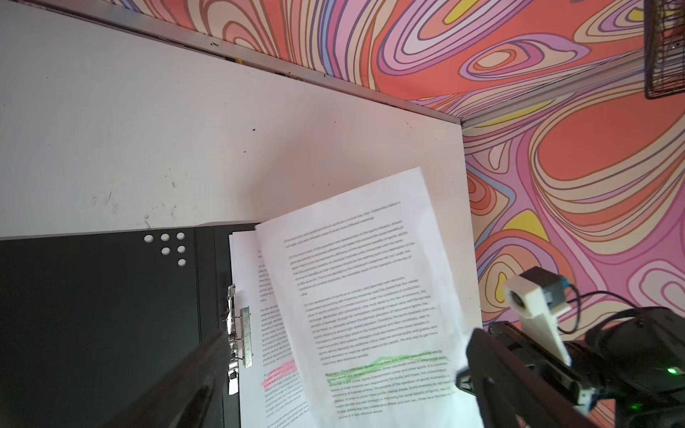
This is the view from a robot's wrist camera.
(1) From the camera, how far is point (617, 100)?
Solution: 21.9 in
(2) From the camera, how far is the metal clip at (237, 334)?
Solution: 12.6 in
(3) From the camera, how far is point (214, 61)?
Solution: 12.9 in
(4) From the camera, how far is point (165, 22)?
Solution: 12.2 in
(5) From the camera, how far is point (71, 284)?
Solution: 9.1 in
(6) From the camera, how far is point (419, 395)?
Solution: 10.6 in
